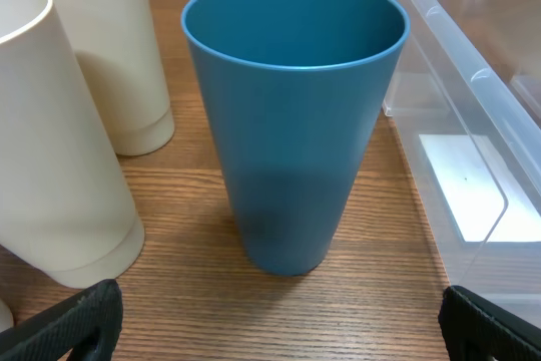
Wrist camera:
Which side of the frame should the container near (x=513, y=207) be slid toward to align with the gripper?
left
Would the gripper's fingertips need to travel more than 0.3 metres in a straight line to reach the blue cup near (x=295, y=56)? Reply YES or NO.
NO
On screen, is the blue cup near (x=295, y=56) positioned down or up compared with the container near (x=513, y=207)?
up
Moving 0.1 metres along the pointing direction, do the gripper's fingertips overshoot the container near (x=513, y=207)? Reply YES or NO.
YES
